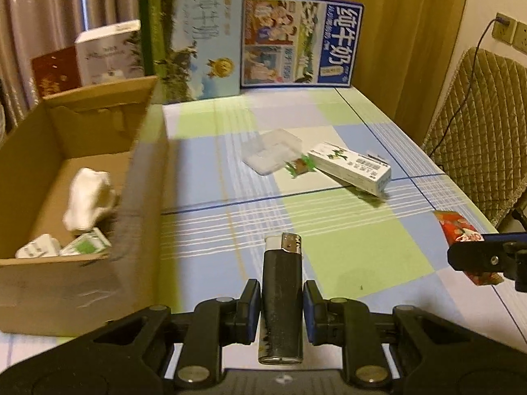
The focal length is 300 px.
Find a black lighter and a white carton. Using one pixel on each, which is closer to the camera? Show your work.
Black lighter: at (281, 330), depth ≈ 12.8 cm
White carton: at (369, 174), depth ≈ 39.4 cm
Comparison: 12.8 < 39.4
Answer: black lighter
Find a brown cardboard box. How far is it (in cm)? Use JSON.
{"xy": [29, 209], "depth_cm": 31.9}
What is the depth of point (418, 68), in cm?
86.9
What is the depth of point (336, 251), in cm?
36.1
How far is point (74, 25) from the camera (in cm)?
98.7
